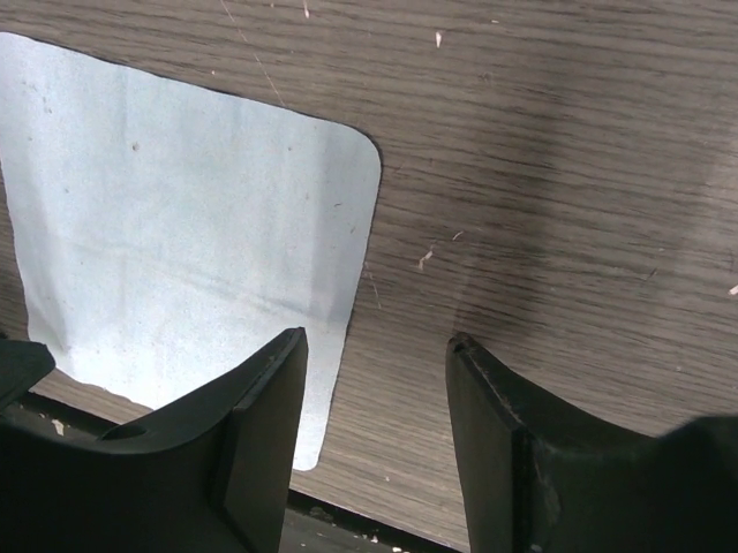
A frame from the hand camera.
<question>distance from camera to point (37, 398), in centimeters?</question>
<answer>Its depth is about 24 cm.</answer>
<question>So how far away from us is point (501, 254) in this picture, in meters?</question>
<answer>The depth is 0.14 m.</answer>
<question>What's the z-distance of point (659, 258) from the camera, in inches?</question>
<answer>Estimated at 5 in.</answer>
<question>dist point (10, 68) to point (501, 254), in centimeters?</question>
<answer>Straight line: 17 cm.</answer>
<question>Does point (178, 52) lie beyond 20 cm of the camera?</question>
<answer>nope</answer>
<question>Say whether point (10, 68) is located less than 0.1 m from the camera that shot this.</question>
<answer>nope</answer>
